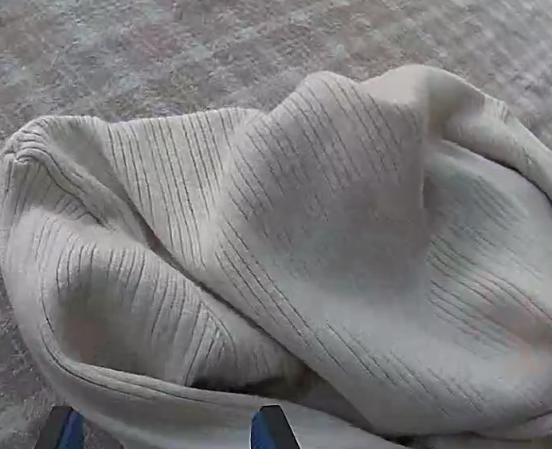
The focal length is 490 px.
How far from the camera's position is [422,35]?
0.341 metres

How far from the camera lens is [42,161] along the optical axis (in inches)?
5.87

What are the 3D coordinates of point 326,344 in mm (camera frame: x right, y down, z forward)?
(17, 38, 154)

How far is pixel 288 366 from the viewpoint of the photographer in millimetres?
158

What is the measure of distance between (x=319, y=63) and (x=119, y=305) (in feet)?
0.675

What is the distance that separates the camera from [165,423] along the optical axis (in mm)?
131

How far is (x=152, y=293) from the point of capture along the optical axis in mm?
141

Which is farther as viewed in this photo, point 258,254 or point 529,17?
point 529,17

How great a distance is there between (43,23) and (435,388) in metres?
0.263

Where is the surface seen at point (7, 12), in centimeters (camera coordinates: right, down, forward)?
(-14.6, -13.0, 23.4)

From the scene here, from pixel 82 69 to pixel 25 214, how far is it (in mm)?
115

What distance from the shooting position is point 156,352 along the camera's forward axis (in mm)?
139

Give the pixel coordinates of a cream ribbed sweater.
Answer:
(295, 244)

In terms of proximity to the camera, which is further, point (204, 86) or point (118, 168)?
point (204, 86)

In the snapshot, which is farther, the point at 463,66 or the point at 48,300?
the point at 463,66

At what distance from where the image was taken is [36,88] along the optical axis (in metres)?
0.218

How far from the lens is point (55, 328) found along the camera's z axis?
12.7cm

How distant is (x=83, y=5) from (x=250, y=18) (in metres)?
0.101
